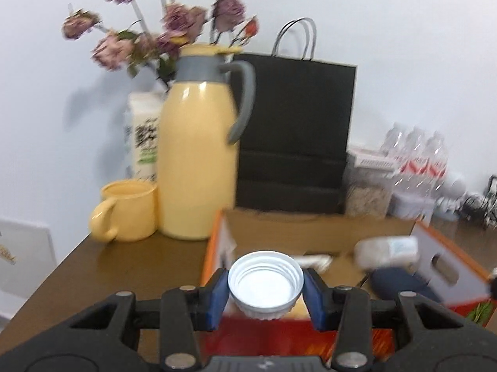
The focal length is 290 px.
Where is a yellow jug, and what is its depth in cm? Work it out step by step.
Location: (200, 131)
Opposite edges: (158, 133), (238, 148)
Apparent size = √((238 − 158)² + (148 − 133)²) = 81 px
Actual size ≈ 12.9 cm
Distance from the camera = focal length × actual size ÷ apparent size = 290 × 12.9 ÷ 81 = 46.2 cm
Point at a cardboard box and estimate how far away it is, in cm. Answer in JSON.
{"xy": [453, 274], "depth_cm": 34.2}
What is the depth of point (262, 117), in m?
0.570
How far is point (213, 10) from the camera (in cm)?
42.3
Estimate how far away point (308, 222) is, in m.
0.438
